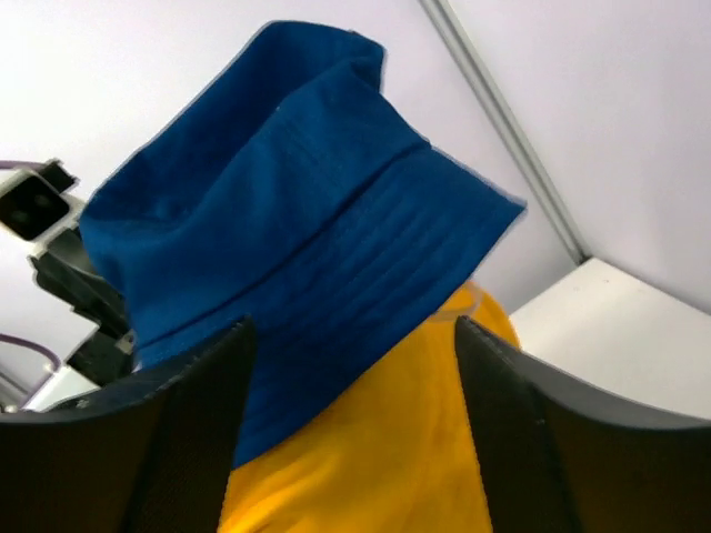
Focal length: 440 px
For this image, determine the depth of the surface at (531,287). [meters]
It's roughly 0.898 m from the lens.
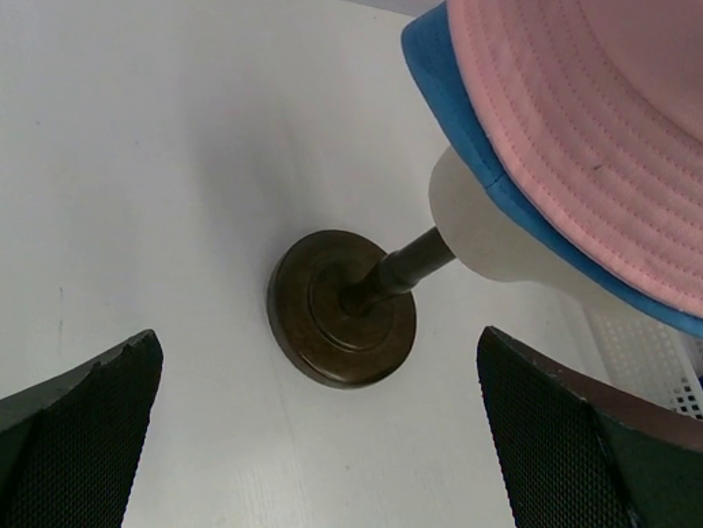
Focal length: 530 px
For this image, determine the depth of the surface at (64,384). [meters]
It's roughly 0.100 m from the lens.
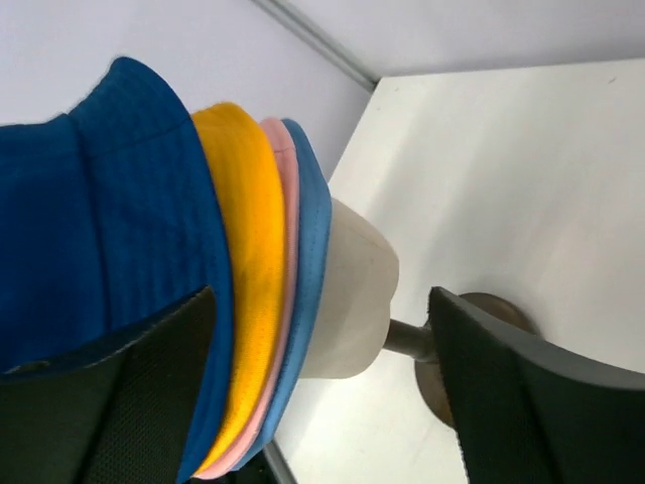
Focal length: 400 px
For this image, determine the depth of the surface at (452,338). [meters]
It's roughly 0.122 m from the lens.
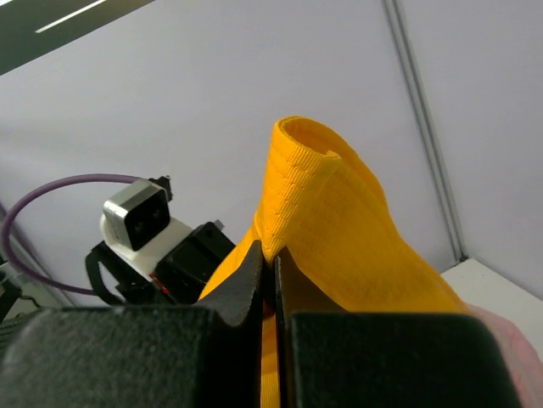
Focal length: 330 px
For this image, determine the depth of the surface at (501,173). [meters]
It's roughly 0.704 m from the lens.
